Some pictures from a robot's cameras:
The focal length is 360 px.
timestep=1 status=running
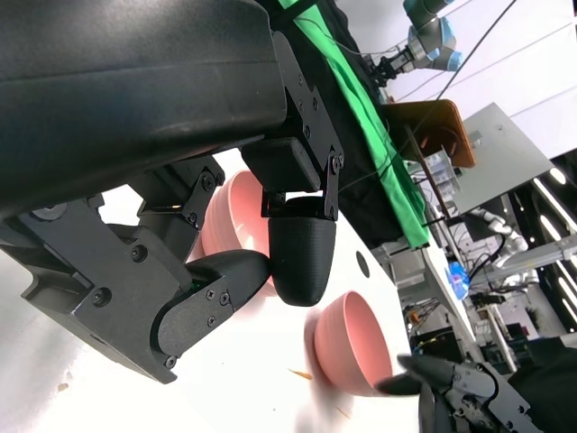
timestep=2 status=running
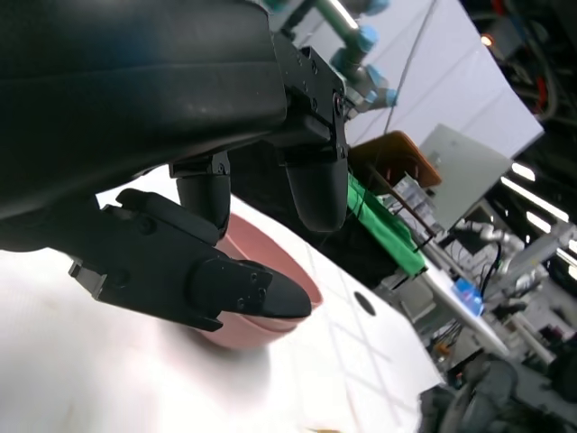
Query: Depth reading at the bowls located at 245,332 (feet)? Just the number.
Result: 0.9
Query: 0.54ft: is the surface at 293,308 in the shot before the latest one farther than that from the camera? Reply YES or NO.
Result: YES
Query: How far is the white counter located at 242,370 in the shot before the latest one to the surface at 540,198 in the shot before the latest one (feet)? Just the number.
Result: 16.1
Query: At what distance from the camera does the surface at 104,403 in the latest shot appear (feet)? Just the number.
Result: 0.7
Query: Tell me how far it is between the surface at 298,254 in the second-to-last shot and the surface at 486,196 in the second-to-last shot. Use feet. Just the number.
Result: 4.7
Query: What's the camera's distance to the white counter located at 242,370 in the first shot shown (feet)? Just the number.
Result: 1.0
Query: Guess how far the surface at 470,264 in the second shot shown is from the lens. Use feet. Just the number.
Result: 9.8
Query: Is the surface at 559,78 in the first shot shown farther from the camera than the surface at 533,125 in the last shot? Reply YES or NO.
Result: NO
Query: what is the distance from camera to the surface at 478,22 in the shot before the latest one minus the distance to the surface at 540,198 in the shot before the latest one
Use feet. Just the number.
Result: -7.5
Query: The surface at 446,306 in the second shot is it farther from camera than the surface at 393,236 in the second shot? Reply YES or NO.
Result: YES
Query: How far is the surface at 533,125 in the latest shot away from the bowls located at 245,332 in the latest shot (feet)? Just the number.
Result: 9.4
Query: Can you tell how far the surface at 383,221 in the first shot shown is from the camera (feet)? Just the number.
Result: 3.6
